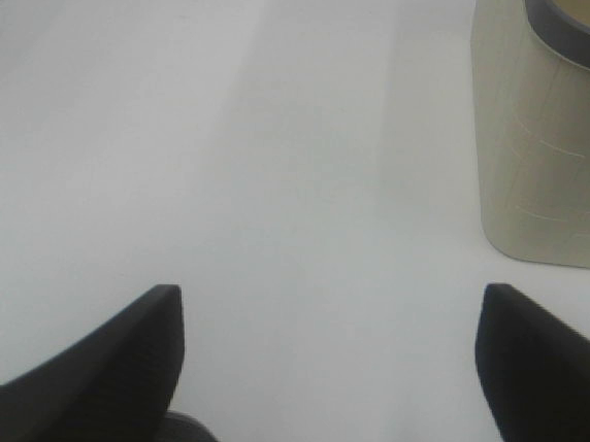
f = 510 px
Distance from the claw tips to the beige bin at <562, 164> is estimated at 231 mm.
